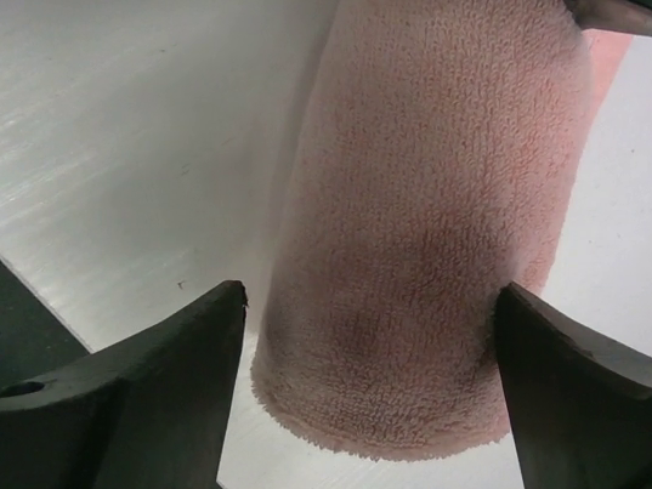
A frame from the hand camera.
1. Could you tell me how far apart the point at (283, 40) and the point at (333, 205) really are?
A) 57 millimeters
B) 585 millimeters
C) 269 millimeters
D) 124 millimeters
A
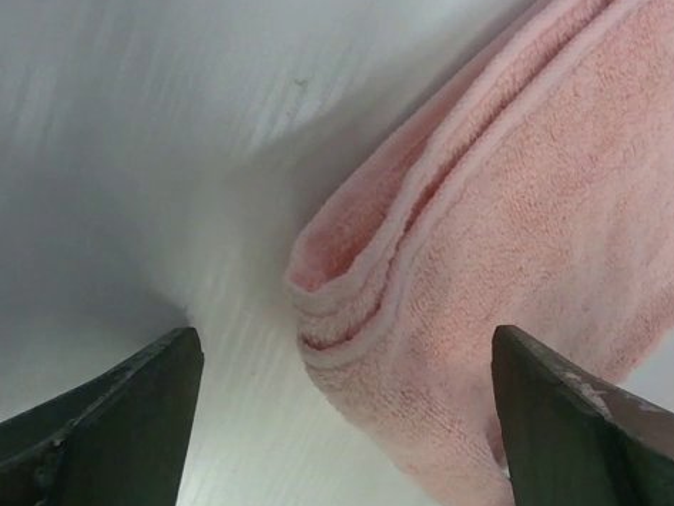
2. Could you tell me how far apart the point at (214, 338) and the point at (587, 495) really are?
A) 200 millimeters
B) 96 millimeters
B
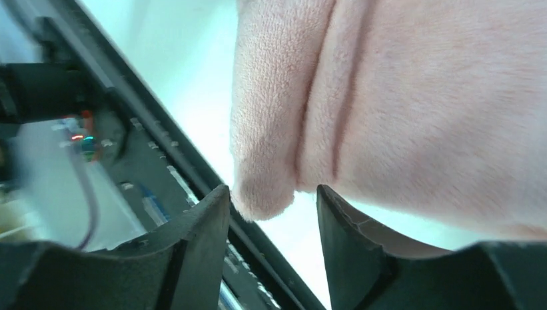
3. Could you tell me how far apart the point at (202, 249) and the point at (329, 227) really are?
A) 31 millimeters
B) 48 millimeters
B
